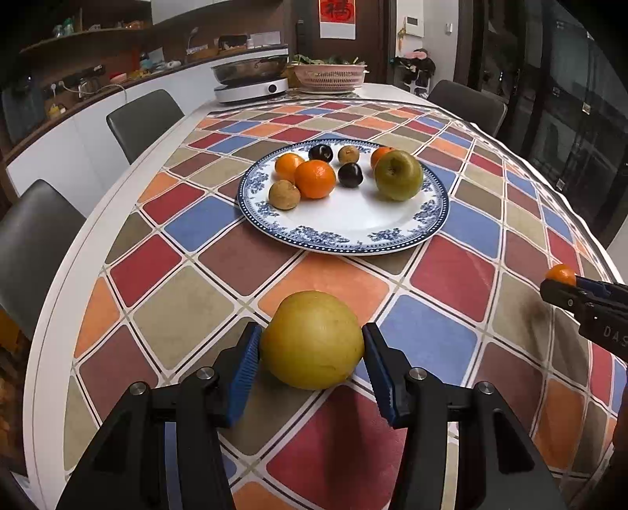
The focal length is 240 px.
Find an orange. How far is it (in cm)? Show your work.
Pixel: (314, 177)
Endpoints: (294, 179), (335, 179)
Span in pixels = 335 - 294 = 41 px
Physical span ~ 3.8 cm
Depth = focal length * physical span / span in pixels = 240 * 3.8 / 41 = 22.2 cm
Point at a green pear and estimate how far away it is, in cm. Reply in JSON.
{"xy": [397, 172], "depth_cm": 19.7}
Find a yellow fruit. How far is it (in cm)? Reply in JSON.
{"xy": [313, 344], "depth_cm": 9.1}
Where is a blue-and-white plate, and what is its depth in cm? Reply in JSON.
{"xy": [349, 222], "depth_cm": 20.5}
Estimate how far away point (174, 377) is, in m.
0.125
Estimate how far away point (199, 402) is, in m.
0.061
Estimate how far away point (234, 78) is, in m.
0.549
